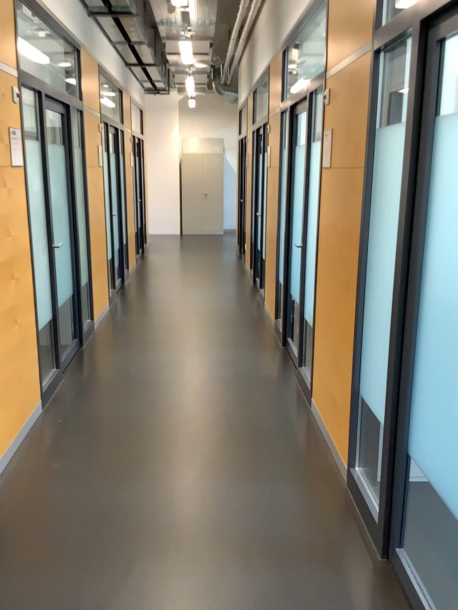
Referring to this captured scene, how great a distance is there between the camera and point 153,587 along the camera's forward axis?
7.96 feet

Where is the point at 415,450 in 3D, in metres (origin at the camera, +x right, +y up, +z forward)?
(0.70, -0.55, 2.43)

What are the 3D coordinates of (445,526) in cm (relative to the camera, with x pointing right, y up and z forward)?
(94, -96, 278)

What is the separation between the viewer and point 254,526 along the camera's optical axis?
9.37ft

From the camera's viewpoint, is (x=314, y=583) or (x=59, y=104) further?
(x=59, y=104)

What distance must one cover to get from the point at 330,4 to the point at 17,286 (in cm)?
232

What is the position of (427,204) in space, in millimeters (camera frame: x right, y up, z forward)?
(706, 356, 2325)

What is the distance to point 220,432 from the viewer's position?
12.6 ft

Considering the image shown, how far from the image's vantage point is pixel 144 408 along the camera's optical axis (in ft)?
13.8

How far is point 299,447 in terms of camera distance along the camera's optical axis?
3.67 m

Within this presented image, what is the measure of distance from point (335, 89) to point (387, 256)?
1.14m

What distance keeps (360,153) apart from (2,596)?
2.36 m

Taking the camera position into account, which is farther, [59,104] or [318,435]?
[59,104]

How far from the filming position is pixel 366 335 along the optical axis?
119 inches

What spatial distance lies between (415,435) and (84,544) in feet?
4.73

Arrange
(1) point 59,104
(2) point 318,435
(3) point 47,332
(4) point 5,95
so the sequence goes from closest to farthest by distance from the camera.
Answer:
(4) point 5,95 < (2) point 318,435 < (3) point 47,332 < (1) point 59,104

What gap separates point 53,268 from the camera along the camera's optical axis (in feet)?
15.3

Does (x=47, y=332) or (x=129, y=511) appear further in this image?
(x=47, y=332)

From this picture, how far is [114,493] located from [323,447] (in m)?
1.23

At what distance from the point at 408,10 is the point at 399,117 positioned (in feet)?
1.50

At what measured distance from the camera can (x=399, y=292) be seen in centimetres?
240

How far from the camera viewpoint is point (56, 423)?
3983mm

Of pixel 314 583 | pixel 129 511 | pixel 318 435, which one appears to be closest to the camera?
pixel 314 583
